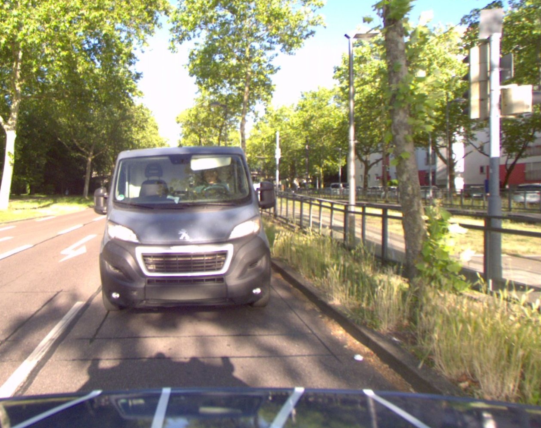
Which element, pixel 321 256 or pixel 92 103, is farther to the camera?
pixel 92 103

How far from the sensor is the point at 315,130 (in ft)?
145

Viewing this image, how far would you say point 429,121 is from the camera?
4.78 meters

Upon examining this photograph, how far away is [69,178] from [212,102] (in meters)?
34.8

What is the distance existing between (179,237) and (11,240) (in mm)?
10886

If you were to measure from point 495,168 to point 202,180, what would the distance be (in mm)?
4098

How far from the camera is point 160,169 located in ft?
16.8

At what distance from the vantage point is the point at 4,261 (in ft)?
27.3

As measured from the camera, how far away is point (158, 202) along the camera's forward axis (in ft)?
19.5

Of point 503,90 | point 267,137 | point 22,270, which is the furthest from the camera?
point 267,137

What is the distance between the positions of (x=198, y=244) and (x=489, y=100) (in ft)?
16.1

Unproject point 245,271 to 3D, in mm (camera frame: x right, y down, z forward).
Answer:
(-335, 606, 4258)

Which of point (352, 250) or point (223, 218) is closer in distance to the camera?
point (223, 218)

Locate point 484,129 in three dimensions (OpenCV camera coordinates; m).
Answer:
(2.90, -1.25, 6.67)

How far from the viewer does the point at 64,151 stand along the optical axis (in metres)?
56.5

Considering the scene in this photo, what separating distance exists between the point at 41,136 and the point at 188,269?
5312cm

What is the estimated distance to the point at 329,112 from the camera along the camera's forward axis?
4606cm

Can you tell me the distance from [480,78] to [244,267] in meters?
4.75

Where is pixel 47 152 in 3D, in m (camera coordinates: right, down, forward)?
(-30.37, -8.18, 47.02)

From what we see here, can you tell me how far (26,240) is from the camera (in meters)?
11.7

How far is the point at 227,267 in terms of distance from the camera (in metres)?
4.10

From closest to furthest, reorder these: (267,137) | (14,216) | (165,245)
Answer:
(165,245), (14,216), (267,137)

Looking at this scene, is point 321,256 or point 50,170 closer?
point 321,256
